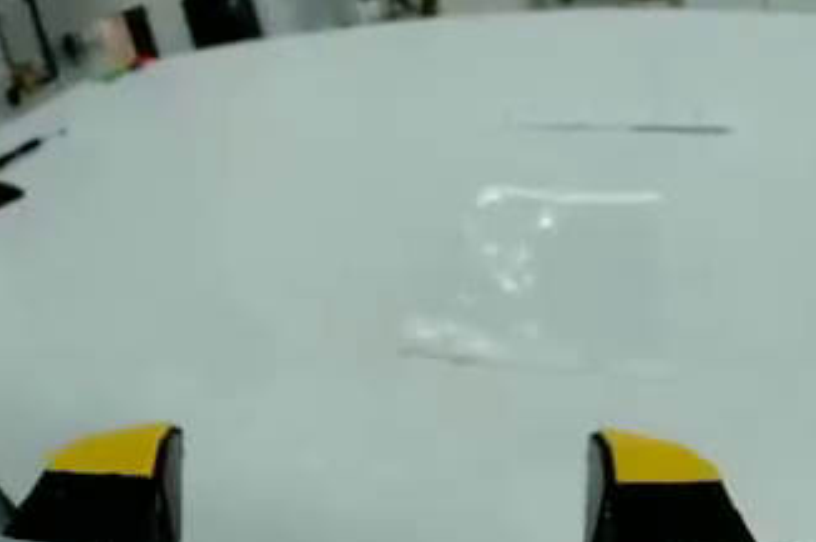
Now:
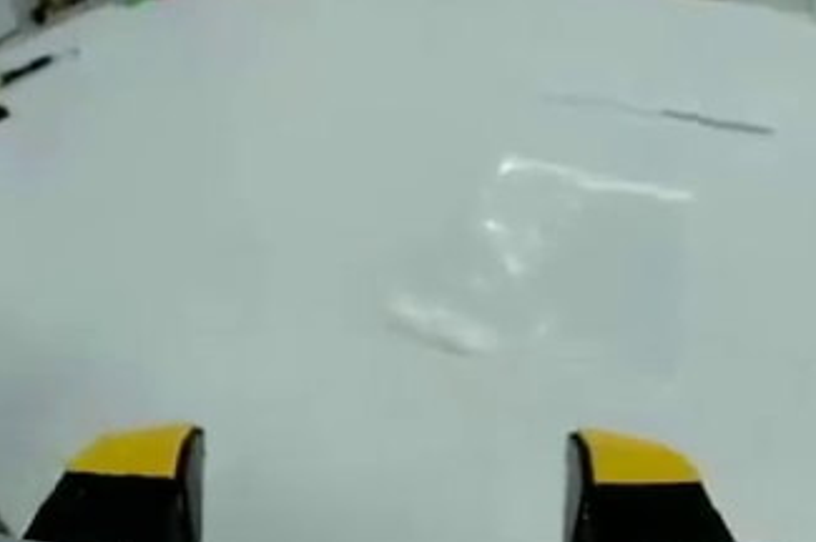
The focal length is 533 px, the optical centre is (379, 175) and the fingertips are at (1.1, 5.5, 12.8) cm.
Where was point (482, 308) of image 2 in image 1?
[484, 324]
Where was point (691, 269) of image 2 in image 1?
[671, 263]
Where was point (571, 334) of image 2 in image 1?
[569, 339]
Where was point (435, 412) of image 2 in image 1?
[452, 419]
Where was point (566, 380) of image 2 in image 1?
[573, 381]
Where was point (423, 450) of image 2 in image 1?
[445, 454]
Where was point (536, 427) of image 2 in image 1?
[545, 422]
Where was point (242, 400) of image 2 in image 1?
[264, 428]
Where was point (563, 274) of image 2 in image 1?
[555, 285]
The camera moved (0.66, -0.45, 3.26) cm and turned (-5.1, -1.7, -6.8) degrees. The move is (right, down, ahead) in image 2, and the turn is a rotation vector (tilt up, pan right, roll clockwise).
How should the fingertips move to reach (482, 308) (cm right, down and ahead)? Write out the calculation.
Same point in image 1: (484, 324)
Lens distortion: too large to triangulate
Estimated depth ≈ 30.3 cm
Right of the camera ≈ 6.0 cm
Down from the camera ≈ 7.8 cm
From the fingertips = (right, down, depth) - fingertips = (6.0, 7.8, 30.3) - (1.1, 5.5, 12.8) = (4.9, 2.3, 17.5) cm
Between the fingers? no
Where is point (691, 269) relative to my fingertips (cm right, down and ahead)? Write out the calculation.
Same point in image 1: (671, 263)
Lens distortion: too large to triangulate
Estimated depth ≈ 30.1 cm
Right of the camera ≈ 20.4 cm
Down from the camera ≈ 6.1 cm
From the fingertips = (right, down, depth) - fingertips = (20.4, 6.1, 30.1) - (1.1, 5.5, 12.8) = (19.3, 0.6, 17.3) cm
Between the fingers? no
